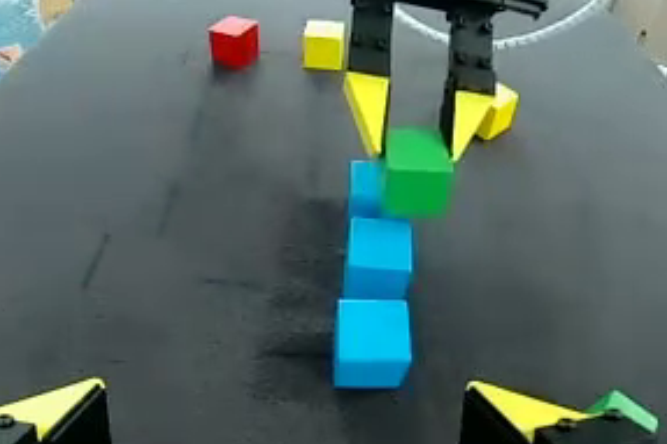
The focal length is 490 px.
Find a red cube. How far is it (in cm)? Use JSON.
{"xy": [231, 36], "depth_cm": 37.4}
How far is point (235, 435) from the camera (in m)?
0.20
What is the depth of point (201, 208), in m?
0.29
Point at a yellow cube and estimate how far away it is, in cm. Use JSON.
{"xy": [324, 36], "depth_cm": 37.0}
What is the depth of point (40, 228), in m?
0.28
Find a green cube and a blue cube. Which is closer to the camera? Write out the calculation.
Green cube: at (417, 159), depth: about 21.8 cm
Blue cube: at (370, 340), depth: about 19.6 cm
Compare the depths: 19.6 < 21.8
Closer to the camera: blue cube
